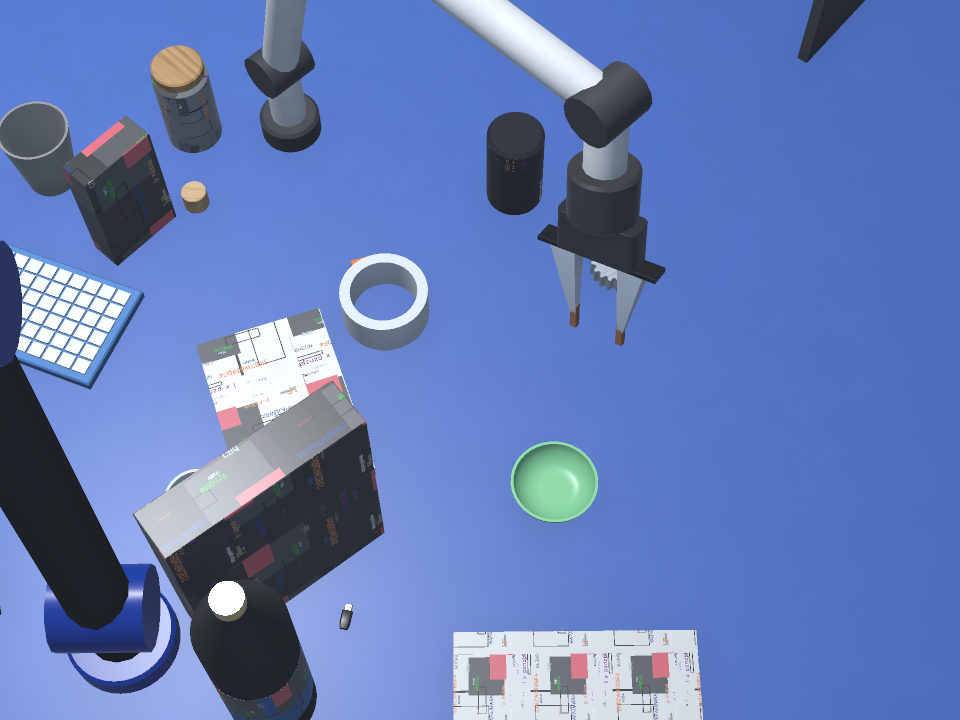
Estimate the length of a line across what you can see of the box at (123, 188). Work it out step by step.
Physical size ≈ 10.5 cm
Endpoints: (84, 220), (157, 162)
Size in the image = √((157 - 84)² + (220 - 162)²) = 93 px
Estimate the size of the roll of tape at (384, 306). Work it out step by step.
Physical size ≈ 11.0 cm
Endpoints: (384, 253), (384, 349)
Size in the image = 349 - 253 = 96 px
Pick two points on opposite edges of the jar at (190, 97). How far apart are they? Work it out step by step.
Physical size ≈ 6.4 cm
Endpoints: (159, 106), (212, 91)
Size in the image = √((212 - 159)² + (106 - 91)²) = 55 px
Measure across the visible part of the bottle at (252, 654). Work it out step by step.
Physical size ≈ 8.6 cm
Endpoints: (206, 672), (298, 638)
Size in the image = √((298 - 206)² + (672 - 638)²) = 98 px
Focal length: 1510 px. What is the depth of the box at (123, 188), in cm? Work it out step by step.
Distance from the camera = focal length · physical size / size in the image = 1510 · 10.5 / 93 = 170.5 cm
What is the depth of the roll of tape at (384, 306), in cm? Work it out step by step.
Distance from the camera = focal length · physical size / size in the image = 1510 · 11.0 / 96 = 173.0 cm
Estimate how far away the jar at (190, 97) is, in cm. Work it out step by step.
Distance from the camera = focal length · physical size / size in the image = 1510 · 6.4 / 55 = 175.7 cm
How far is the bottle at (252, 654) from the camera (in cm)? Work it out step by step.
Distance from the camera = focal length · physical size / size in the image = 1510 · 8.6 / 98 = 132.5 cm
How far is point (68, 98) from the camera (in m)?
1.882
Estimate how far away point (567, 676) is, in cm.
150.8
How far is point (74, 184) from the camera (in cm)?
164.6
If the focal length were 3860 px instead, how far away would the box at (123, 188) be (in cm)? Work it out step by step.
Distance from the camera = focal length · physical size / size in the image = 3860 · 10.5 / 93 = 435.8 cm
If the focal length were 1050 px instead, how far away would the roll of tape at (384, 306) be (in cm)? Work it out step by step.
Distance from the camera = focal length · physical size / size in the image = 1050 · 11.0 / 96 = 120.3 cm
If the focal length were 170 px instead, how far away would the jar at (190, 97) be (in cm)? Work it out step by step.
Distance from the camera = focal length · physical size / size in the image = 170 · 6.4 / 55 = 19.8 cm
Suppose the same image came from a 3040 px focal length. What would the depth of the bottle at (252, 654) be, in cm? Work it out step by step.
Distance from the camera = focal length · physical size / size in the image = 3040 · 8.6 / 98 = 266.8 cm
